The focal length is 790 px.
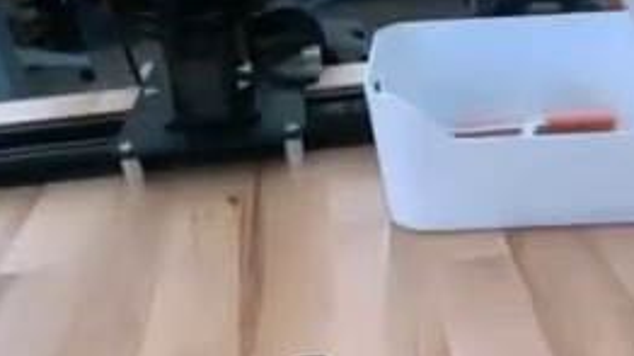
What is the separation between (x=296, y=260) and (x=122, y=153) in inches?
6.60

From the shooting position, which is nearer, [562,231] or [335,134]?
[562,231]

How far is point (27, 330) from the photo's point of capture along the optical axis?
39.5cm

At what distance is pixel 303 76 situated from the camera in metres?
0.610

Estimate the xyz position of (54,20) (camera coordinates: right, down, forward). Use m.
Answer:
(-0.895, -0.534, 2.921)

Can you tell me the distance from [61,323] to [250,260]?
9.8cm

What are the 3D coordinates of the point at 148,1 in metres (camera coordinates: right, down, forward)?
(-0.102, -0.108, 0.520)

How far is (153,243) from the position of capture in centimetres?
45.9

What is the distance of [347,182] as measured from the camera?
1.633 ft

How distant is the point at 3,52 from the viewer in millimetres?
2115

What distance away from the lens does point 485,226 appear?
418 mm

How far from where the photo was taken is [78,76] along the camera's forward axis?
2.749 m

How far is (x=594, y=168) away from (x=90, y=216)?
300mm

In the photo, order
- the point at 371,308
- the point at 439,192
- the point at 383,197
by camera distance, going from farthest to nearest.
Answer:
the point at 383,197 > the point at 439,192 > the point at 371,308

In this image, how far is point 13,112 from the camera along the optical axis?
2.252 ft

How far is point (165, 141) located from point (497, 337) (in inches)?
11.11

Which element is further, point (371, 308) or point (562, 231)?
point (562, 231)

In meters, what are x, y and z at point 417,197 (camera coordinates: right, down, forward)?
(0.054, 0.011, 0.414)

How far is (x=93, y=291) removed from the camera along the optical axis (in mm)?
421

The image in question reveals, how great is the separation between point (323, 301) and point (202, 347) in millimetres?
61

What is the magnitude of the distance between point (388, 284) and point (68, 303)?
0.162 metres

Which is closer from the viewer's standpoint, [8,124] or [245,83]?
[245,83]

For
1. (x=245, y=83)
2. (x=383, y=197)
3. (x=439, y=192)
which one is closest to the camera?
(x=439, y=192)
